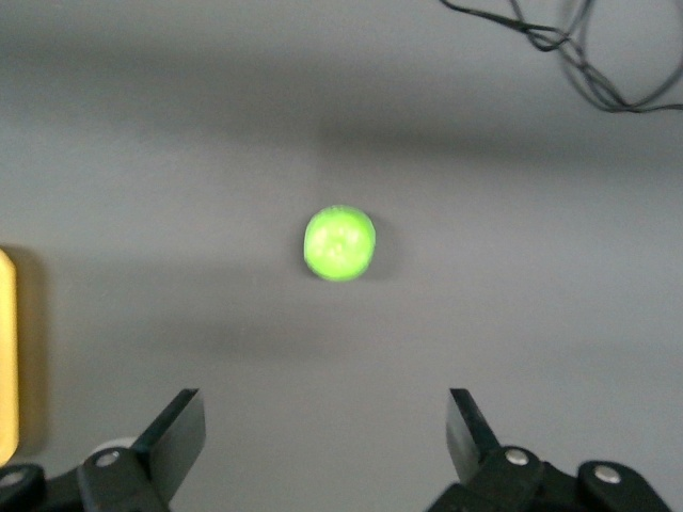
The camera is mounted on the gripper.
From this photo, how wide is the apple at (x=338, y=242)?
0.069 m

